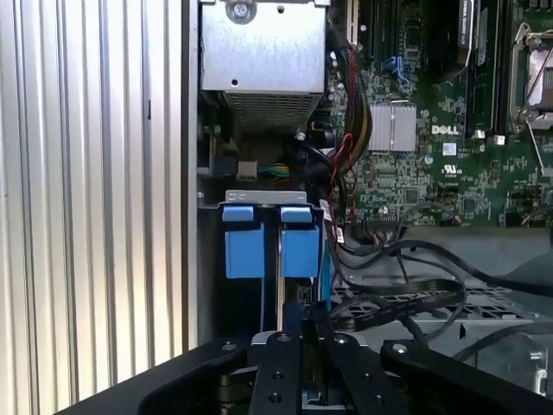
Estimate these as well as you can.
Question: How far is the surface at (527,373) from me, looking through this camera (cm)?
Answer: 20.8

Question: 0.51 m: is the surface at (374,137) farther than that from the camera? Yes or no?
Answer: No

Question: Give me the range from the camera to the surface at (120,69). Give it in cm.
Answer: 32.1

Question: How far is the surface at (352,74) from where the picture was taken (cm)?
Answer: 24.9

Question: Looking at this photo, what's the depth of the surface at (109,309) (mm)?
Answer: 331

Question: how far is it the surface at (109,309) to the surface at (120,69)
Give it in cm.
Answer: 23.1

